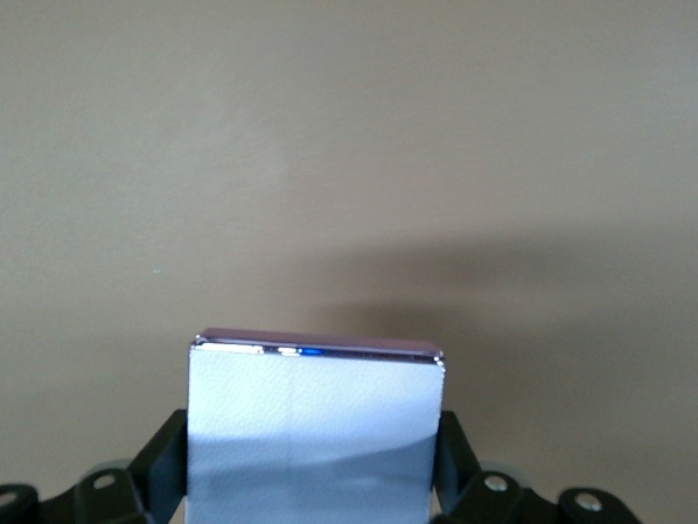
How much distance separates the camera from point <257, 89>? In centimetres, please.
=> 24.8 centimetres
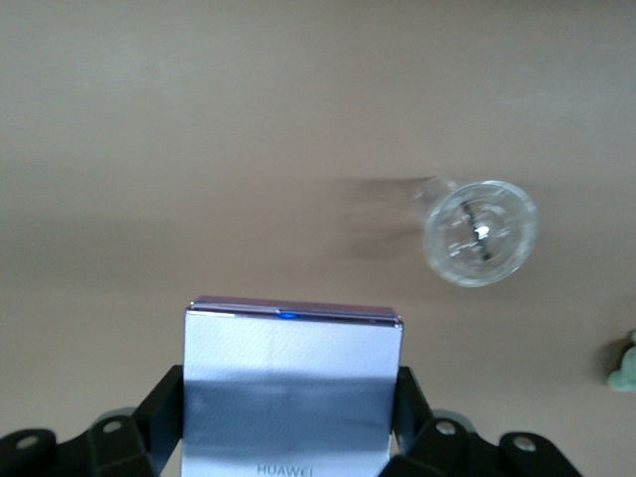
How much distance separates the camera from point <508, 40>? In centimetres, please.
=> 42.0 centimetres
